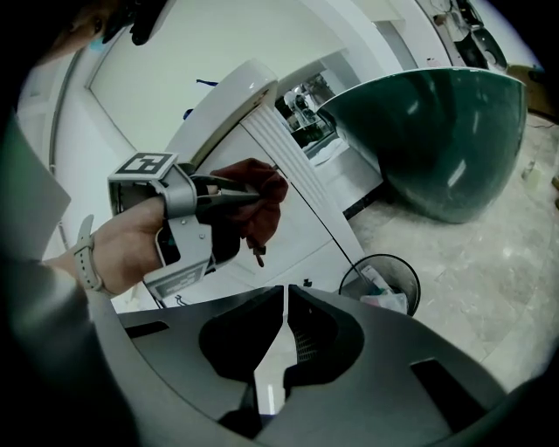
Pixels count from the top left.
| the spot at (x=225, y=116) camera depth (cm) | 13 |
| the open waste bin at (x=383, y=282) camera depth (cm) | 38 |
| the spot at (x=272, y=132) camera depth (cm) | 18 |
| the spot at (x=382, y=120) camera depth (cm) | 21 |
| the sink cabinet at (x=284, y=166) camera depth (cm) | 21 |
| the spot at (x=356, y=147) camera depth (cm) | 36 |
